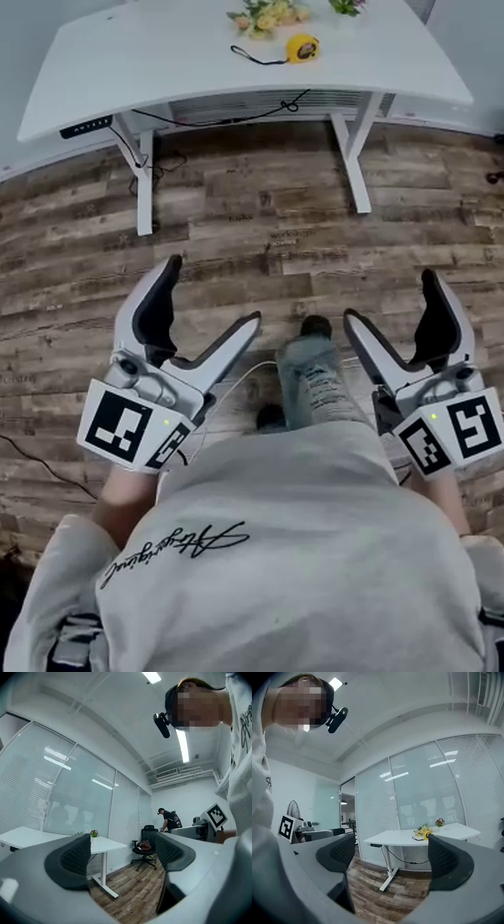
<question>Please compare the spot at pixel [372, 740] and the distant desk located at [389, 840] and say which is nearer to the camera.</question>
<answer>The distant desk located at [389, 840].</answer>
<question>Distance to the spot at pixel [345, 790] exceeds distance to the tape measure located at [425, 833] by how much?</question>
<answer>1.95 m.</answer>
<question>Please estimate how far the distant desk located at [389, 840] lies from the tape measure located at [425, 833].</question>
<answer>0.38 m.</answer>
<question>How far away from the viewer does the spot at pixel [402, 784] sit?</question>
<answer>1.29 m.</answer>
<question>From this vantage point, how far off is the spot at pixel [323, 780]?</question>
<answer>2.16 m.</answer>
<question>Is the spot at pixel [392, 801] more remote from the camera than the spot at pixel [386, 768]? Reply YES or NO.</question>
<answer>NO.</answer>
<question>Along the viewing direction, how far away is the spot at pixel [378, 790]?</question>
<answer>1.57 m.</answer>
